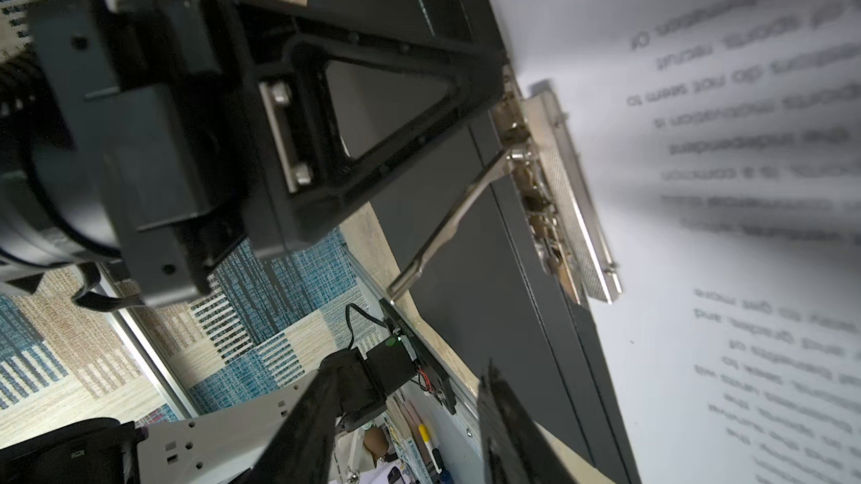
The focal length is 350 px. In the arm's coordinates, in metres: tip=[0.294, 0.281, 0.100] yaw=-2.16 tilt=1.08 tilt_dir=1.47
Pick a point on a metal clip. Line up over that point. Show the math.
Metal clip: pixel (576, 198)
Spot straight below the gripper: (592, 253)
Gap right in the picture: about -0.014 m
Gap up in the picture: about 0.014 m
Picture right, in the arm's axes = (cos(yaw), sin(yaw)) = (cos(-2.16), sin(-2.16)) = (-0.556, -0.831)
Picture up, in the arm's axes = (-sin(yaw), cos(yaw)) = (0.831, -0.556)
Move = gap right * picture right + gap up * picture up = -0.014 * (-0.556, -0.831) + 0.014 * (0.831, -0.556) = (0.019, 0.004) m
New position = tip + move = (0.294, 0.281) + (0.019, 0.004) = (0.313, 0.285) m
Length of the move = sqrt(0.019^2 + 0.004^2) = 0.019 m
Lined up before moving (within 0.02 m)? 0.019 < 0.02, so yes
